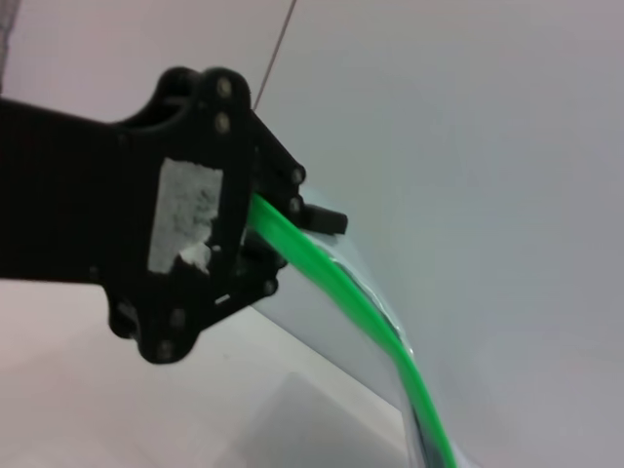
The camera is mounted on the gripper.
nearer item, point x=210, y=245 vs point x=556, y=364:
point x=210, y=245
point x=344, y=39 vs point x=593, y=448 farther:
point x=344, y=39
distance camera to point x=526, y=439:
429 mm
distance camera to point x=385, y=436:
426 mm
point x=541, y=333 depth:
424 mm
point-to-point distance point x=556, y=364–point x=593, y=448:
59 mm
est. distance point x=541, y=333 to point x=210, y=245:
317 mm
